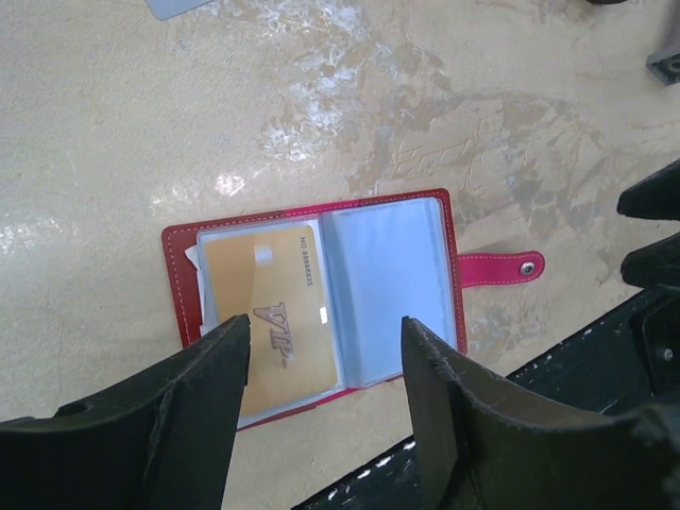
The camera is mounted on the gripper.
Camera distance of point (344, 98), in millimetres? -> 223 mm.
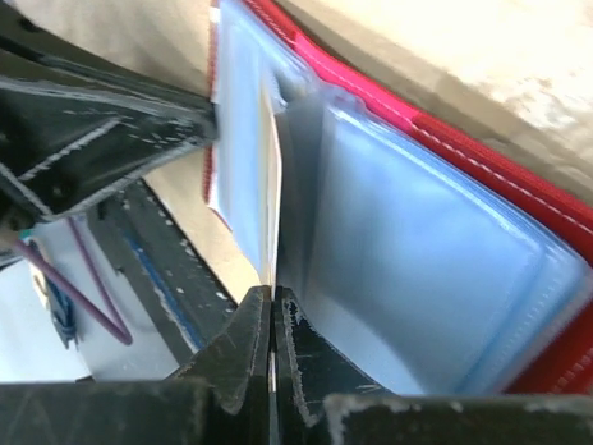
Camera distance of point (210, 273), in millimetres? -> 264 mm.
